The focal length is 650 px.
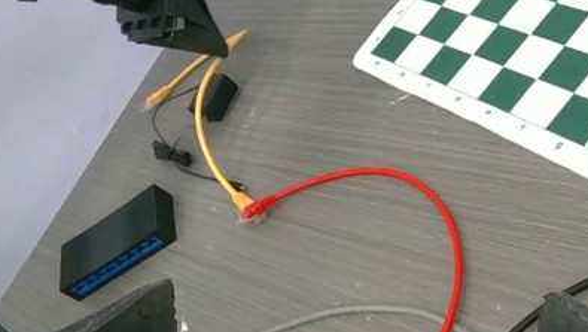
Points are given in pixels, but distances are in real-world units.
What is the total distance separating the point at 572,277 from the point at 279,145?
1.104 ft

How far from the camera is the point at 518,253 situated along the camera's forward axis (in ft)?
1.460

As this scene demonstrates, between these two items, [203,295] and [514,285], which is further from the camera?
[203,295]

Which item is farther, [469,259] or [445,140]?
[445,140]

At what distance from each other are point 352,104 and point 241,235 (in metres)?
0.166

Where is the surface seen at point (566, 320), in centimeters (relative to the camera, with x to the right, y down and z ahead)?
(5.3, 3.0, 11.9)

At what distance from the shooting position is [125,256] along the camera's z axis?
682 millimetres

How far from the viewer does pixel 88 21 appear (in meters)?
0.919

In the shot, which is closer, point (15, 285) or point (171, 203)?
point (171, 203)

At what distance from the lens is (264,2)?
83.1cm

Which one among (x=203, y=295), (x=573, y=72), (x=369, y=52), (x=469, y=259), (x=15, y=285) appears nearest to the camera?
(x=469, y=259)

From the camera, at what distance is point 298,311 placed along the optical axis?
535 millimetres

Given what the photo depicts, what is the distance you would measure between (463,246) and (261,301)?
7.50 inches

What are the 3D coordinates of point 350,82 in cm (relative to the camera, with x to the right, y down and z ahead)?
(5.8, -8.2, 65.3)

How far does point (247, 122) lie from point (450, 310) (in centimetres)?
35.0

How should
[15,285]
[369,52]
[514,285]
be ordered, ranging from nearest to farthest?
1. [514,285]
2. [369,52]
3. [15,285]

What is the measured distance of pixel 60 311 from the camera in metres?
0.730

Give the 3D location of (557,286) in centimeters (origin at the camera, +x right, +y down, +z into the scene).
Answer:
(17.9, 8.1, 41.5)

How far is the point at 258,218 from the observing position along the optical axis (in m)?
0.613

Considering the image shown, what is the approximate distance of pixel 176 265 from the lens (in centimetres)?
65.7

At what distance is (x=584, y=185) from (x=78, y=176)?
27.94 inches

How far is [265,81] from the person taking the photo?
738 millimetres

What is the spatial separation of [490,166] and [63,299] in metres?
0.500
